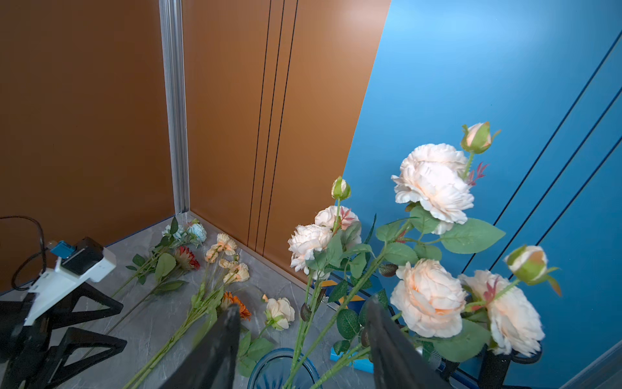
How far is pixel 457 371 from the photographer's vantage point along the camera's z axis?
1.855 feet

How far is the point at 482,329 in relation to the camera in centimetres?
20.7

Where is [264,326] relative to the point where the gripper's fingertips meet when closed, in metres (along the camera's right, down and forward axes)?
(-0.104, 0.281, 0.473)

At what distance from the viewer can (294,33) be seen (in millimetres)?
507

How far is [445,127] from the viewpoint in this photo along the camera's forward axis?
0.427m

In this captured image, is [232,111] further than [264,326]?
Yes

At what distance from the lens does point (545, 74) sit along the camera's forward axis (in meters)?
0.344

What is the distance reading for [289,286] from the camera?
691mm

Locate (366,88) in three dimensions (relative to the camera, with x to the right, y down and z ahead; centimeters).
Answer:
(13.4, -20.5, 47.2)

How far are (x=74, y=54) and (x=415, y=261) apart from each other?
31.65 inches

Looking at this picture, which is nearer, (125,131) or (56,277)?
(56,277)

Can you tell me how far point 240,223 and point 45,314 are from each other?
558 mm

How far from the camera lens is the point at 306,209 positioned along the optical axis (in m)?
0.653

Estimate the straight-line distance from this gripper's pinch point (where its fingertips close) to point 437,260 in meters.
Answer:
0.205

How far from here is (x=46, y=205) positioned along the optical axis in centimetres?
55.9

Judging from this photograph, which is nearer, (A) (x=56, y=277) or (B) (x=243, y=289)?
(A) (x=56, y=277)

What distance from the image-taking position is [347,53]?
468 mm

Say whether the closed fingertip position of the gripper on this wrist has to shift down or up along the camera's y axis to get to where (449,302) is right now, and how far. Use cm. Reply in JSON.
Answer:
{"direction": "down", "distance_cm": 5.1}

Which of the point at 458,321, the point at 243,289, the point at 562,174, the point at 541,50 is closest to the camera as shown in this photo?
the point at 458,321

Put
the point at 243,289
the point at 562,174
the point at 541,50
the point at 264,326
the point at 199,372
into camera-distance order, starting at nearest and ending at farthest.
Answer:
the point at 199,372
the point at 541,50
the point at 562,174
the point at 264,326
the point at 243,289

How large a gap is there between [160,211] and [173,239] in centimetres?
23.7

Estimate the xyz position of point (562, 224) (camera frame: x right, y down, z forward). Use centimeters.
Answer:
(46.6, 5.8, 39.1)

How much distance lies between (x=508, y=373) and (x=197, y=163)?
3.481 feet

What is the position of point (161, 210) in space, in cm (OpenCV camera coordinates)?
(-56.5, 7.6, 86.0)

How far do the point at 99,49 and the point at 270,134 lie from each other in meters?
0.459

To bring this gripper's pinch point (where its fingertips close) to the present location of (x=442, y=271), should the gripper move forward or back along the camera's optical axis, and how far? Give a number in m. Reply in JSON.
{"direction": "forward", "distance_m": 0.135}

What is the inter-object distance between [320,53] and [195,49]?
0.416 metres
